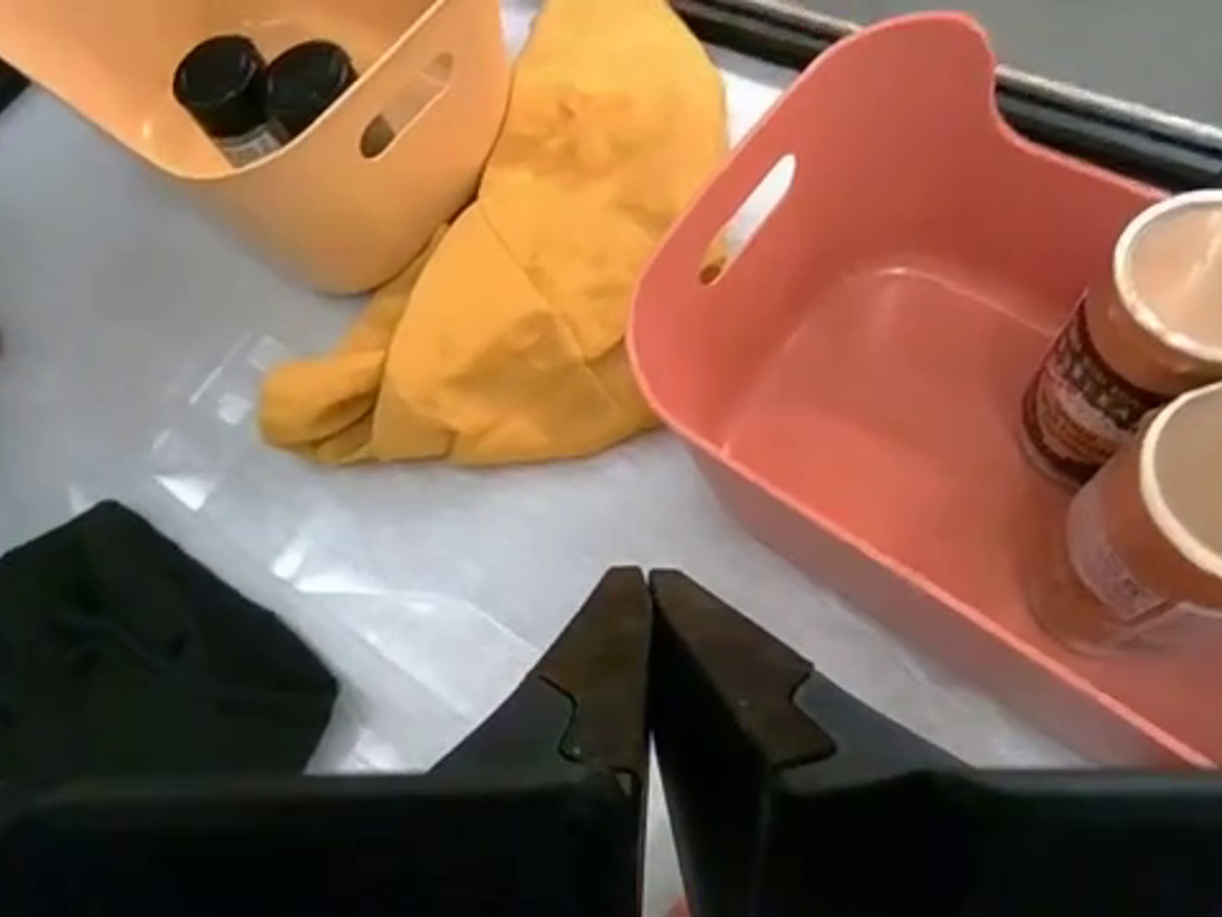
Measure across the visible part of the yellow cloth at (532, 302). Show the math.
Actual size ≈ 24.6 cm
Opposite edges: (418, 457), (710, 65)
Size in pixels = √((710 − 418)² + (457 − 65)²) = 489 px
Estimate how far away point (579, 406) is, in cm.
36.9
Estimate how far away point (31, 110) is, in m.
0.58
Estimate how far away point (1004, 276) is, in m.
0.35
